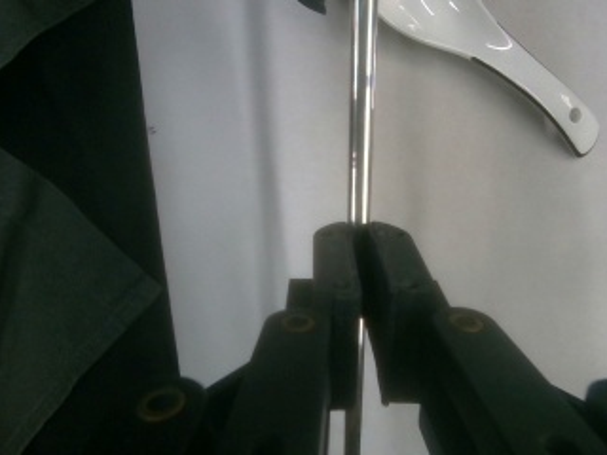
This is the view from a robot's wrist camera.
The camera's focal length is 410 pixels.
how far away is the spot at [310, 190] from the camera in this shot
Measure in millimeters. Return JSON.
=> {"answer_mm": 167}
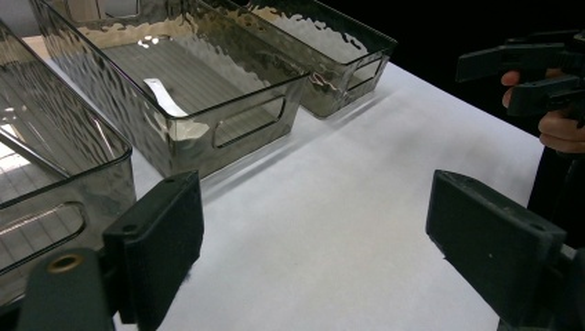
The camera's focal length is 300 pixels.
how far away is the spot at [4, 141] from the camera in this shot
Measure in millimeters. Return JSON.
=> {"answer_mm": 242}
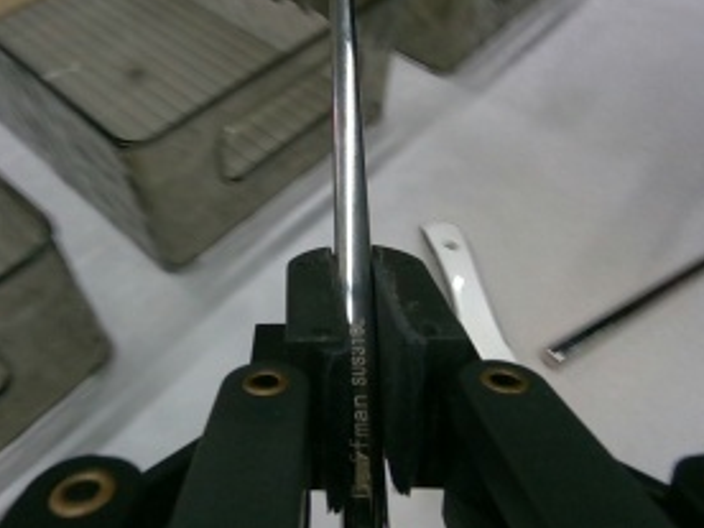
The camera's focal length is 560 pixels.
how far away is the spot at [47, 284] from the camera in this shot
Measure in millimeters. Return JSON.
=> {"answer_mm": 158}
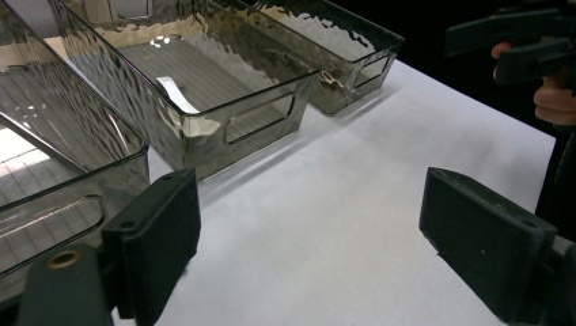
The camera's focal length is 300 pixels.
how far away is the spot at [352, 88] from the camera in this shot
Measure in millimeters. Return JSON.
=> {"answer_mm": 368}
